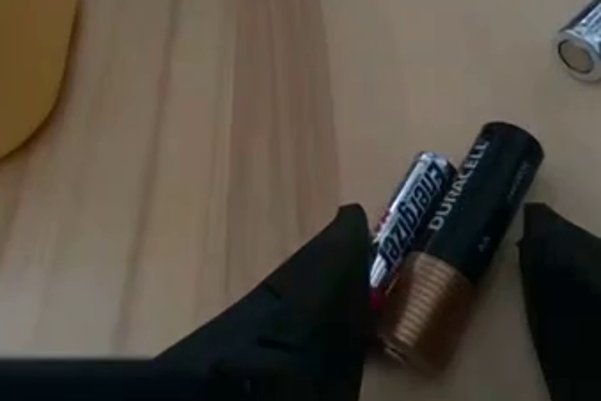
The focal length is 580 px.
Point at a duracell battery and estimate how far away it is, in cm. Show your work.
Location: (442, 272)
Endpoints: (404, 361), (511, 127)
Size in pixels = sqrt((511 - 404)^2 + (361 - 127)^2) = 257 px
Physical size ≈ 4.8 cm
Distance = focal length * physical size / size in pixels = 580 * 4.8 / 257 = 10.8 cm
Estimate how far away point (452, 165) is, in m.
0.12
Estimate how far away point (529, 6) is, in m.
0.15
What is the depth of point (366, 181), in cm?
13.0
